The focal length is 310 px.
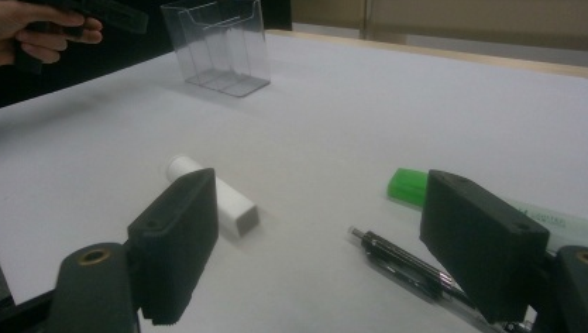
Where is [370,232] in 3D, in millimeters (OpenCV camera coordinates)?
(46, 40, 187)

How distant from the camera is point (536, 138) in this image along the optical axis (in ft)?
0.857

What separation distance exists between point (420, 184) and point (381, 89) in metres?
0.186

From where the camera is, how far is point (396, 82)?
377mm

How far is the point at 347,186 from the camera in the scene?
236 millimetres

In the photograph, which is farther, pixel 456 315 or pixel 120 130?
pixel 120 130

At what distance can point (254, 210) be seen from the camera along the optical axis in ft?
0.665

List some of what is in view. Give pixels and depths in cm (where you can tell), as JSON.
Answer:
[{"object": "organiser", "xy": [223, 43], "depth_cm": 35.0}, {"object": "white stick", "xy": [219, 199]}]

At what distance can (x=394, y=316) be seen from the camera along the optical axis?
15.6cm

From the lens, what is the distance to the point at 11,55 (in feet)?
1.161

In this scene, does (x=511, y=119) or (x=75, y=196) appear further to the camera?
(x=511, y=119)

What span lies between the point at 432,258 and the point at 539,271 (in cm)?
12.2

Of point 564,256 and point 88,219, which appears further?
point 88,219

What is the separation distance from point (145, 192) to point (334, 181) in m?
0.156

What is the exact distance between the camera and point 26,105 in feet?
1.412

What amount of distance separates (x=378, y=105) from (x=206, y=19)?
24.8 cm

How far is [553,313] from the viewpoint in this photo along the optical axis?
6.1 centimetres

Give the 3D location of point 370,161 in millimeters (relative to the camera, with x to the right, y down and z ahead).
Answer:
(64, -4, 258)
